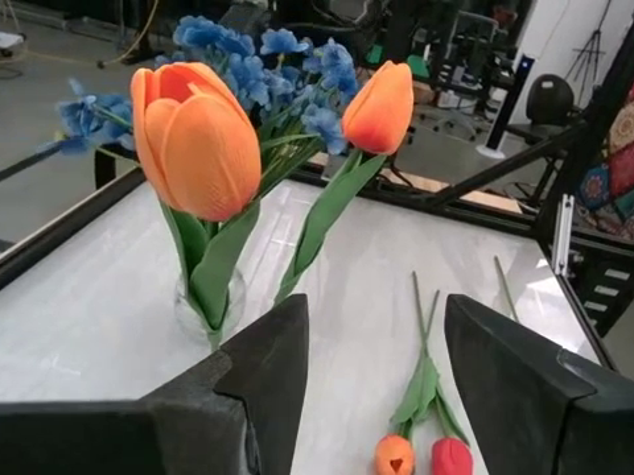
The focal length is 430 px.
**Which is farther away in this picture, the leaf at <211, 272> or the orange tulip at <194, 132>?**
leaf

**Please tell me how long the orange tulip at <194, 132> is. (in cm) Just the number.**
4.3

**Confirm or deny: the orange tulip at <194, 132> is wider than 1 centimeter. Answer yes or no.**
yes

